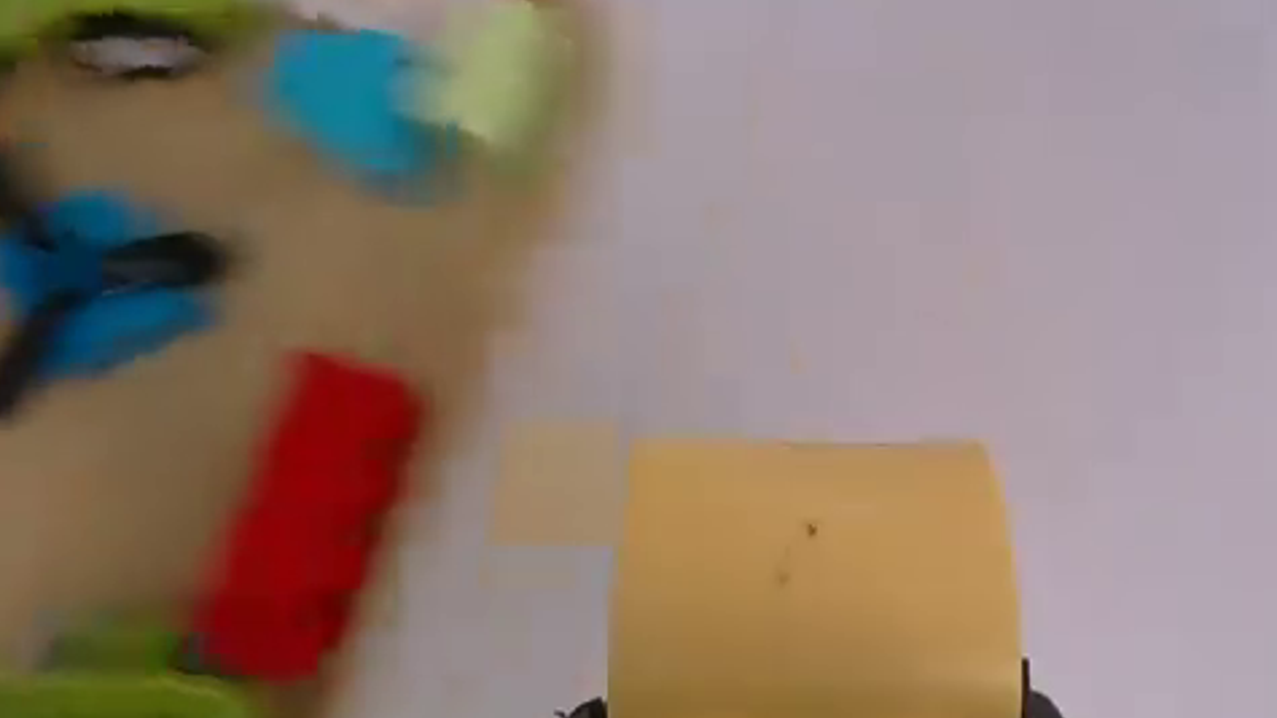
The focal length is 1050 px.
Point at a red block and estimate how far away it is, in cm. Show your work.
Location: (310, 506)
Edges: (248, 676), (368, 368)
Apparent size = sqrt((368 - 248)^2 + (676 - 368)^2) = 331 px
Physical size: about 6.8 cm
Distance from the camera = focal length * physical size / apparent size = 1050 * 6.8 / 331 = 21.6 cm
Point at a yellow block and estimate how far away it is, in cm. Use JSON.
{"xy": [818, 590], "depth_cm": 8.1}
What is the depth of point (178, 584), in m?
0.24
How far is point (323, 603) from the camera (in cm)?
22.3
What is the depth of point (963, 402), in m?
0.27
